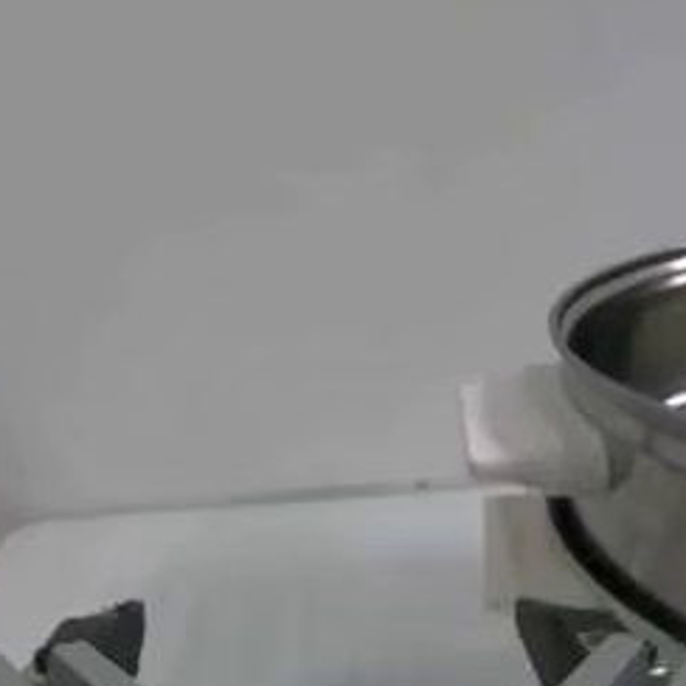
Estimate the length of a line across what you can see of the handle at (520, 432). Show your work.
True size: about 4.3 cm
Endpoints: (464, 437), (590, 426)
Apparent size = sqrt((590 - 464)^2 + (437 - 426)^2) = 126 px
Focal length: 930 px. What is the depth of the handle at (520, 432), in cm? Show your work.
Depth = focal length * true size / apparent size = 930 * 4.3 / 126 = 31.7 cm
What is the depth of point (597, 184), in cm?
63.0
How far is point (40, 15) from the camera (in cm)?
62.2
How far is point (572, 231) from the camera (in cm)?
64.2
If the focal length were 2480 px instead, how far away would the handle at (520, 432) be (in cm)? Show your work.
Depth = focal length * true size / apparent size = 2480 * 4.3 / 126 = 84.6 cm
